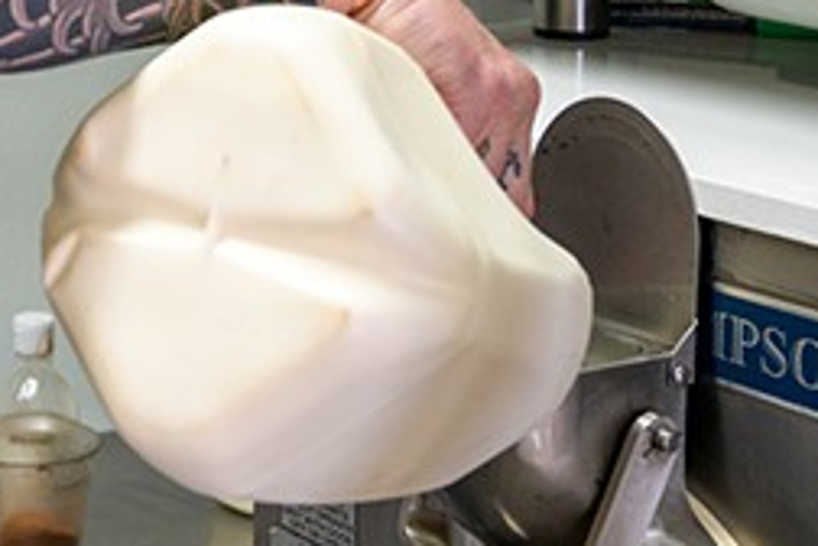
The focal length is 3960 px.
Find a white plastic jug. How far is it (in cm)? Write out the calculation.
Pixel: (303, 268)
Opposite edges: (82, 125), (537, 424)
Size in pixels = √((537 - 82)² + (424 - 125)²) = 544 px
Real size ≈ 20.7 cm
Depth = focal length · real size / size in pixels = 3960 · 20.7 / 544 = 150.7 cm
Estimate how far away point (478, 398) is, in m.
1.550
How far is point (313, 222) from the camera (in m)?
1.485
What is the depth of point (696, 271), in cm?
178.0
